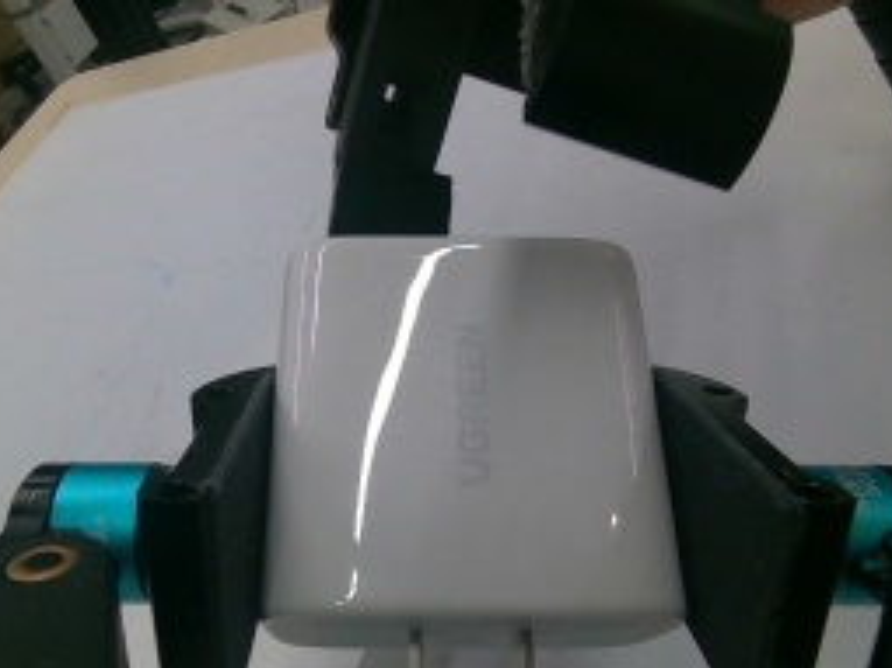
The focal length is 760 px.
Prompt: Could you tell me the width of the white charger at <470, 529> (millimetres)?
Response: 40 millimetres wide.

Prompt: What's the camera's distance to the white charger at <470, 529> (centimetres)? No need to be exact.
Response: Roughly 7 centimetres.

